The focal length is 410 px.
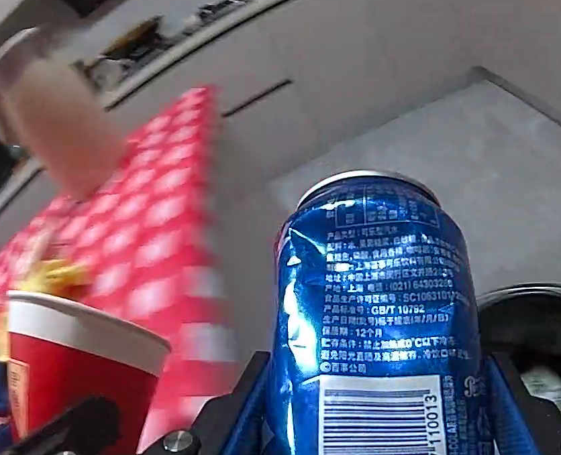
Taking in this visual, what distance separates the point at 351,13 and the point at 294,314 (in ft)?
5.798

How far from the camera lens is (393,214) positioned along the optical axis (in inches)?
4.21

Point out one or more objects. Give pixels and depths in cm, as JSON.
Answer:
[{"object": "dented Pepsi can", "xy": [375, 362], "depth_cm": 8.8}]

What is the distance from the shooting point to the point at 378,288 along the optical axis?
0.318 ft

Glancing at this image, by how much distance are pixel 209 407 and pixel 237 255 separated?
31.2cm

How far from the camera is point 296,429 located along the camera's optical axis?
0.285 feet

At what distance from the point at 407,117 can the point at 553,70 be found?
0.788 meters

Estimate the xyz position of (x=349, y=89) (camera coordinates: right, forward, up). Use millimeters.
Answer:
(296, 1795, 635)

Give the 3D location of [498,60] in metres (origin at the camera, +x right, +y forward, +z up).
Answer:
(0.923, 1.533, 0.768)

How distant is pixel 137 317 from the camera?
299 millimetres

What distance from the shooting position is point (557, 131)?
1.342 meters

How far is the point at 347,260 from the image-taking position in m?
0.103

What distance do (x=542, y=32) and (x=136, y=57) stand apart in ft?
5.726

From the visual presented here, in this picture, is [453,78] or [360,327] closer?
[360,327]

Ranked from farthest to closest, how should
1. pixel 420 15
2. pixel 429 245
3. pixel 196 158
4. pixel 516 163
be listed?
pixel 420 15 → pixel 516 163 → pixel 196 158 → pixel 429 245

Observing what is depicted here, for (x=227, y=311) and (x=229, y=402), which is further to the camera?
(x=227, y=311)

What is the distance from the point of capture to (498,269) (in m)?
1.107

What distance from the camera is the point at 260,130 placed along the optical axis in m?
1.862
